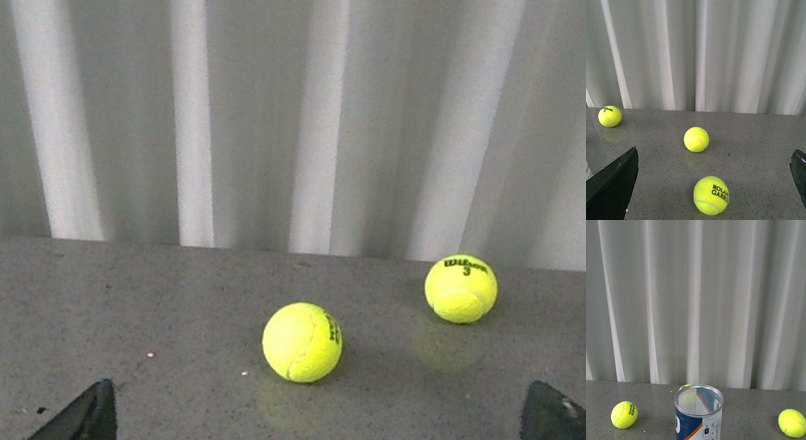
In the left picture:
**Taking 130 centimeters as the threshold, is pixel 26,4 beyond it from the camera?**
no

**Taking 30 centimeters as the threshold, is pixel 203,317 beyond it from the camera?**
yes

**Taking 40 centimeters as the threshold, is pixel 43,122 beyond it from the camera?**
yes

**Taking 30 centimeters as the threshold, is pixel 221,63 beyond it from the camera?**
yes

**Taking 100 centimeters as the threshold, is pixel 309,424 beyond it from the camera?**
no

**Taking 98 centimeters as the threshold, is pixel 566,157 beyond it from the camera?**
no

